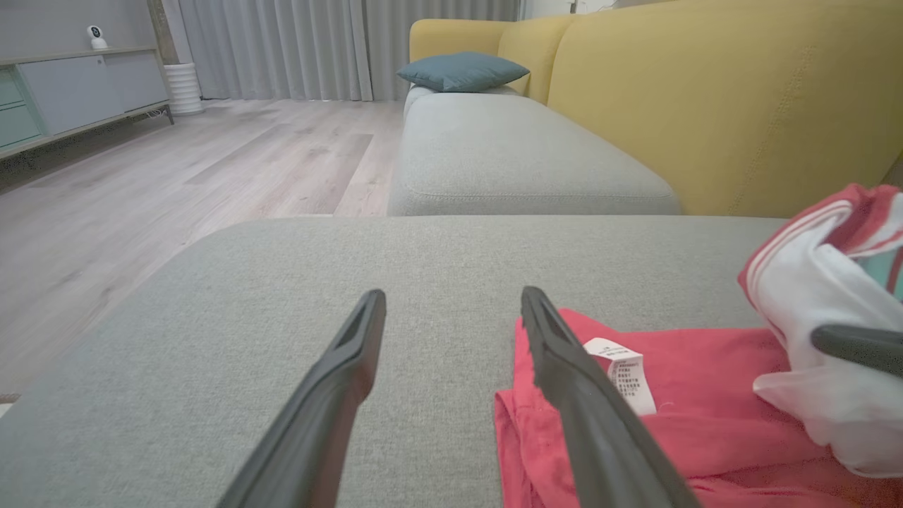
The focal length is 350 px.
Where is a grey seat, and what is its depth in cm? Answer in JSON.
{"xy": [132, 429], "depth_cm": 19.7}
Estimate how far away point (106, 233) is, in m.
1.114
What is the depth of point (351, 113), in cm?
281.8
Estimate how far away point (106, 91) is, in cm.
184.3
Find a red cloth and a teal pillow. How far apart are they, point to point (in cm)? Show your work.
Red cloth: pixel (750, 463), depth: about 16.2 cm
Teal pillow: pixel (468, 71), depth: about 153.4 cm
Difference across the image: about 98.7 cm
Depth difference = 153.4 - 16.2 = 137.2 cm
Straight-line distance = sqrt(difference across the image^2 + depth difference^2) = sqrt(98.7^2 + 137.2^2) = 169.0 cm
